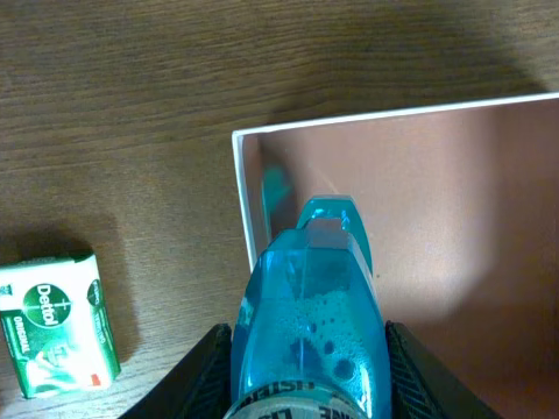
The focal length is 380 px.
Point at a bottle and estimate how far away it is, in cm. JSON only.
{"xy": [309, 353], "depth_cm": 7.2}
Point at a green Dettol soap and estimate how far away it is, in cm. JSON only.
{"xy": [48, 292], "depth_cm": 22.4}
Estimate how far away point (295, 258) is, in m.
0.087
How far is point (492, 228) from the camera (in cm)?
25.2
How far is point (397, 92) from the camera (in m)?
0.235
